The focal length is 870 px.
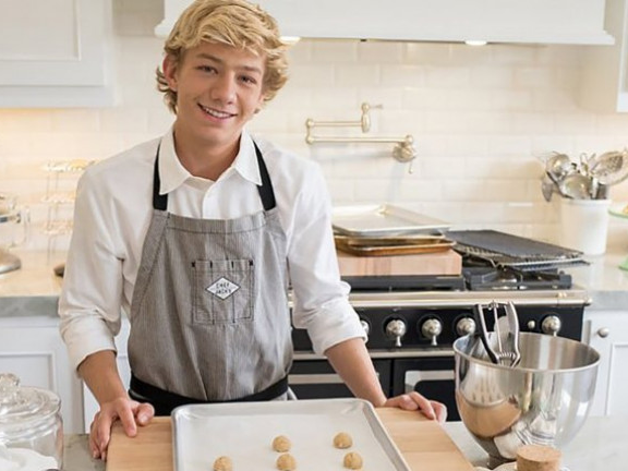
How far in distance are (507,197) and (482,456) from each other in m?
2.08

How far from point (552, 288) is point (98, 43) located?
1.64 metres

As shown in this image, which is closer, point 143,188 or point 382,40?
point 143,188

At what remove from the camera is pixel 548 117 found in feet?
11.2

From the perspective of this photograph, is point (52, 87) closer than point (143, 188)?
No

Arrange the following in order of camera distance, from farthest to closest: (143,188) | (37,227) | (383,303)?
(37,227) → (383,303) → (143,188)

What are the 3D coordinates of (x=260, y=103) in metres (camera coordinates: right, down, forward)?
(-0.11, -0.27, 1.78)

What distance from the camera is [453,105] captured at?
11.0 feet

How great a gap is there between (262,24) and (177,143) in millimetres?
333

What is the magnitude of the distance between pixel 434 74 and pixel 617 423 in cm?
193

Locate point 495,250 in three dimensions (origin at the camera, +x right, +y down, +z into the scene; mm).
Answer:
(641, 52, 3085)

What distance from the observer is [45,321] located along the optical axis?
263 cm

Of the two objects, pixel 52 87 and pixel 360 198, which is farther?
pixel 360 198

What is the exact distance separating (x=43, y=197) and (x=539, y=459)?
2303 mm

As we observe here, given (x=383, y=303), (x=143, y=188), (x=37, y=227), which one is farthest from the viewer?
(x=37, y=227)

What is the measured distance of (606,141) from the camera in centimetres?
347

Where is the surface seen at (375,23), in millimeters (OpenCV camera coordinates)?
(198, -682, 2807)

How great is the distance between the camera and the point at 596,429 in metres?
1.63

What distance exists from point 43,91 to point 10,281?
0.62m

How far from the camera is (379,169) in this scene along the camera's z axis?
132 inches

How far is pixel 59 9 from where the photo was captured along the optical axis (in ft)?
8.88

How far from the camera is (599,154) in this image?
3.48 metres

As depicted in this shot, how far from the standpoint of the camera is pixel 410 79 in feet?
10.8
